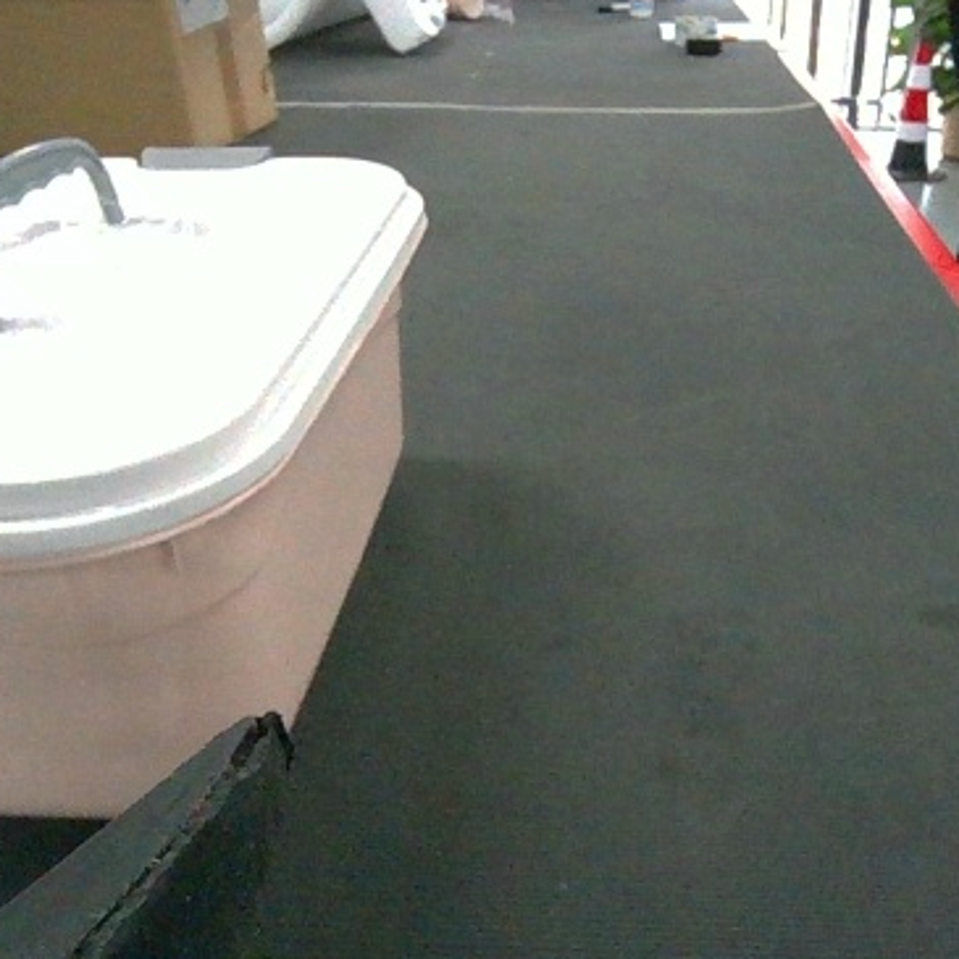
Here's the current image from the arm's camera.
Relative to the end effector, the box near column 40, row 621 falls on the left.
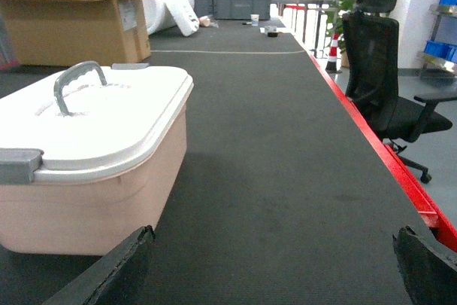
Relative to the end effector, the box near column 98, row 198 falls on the left.
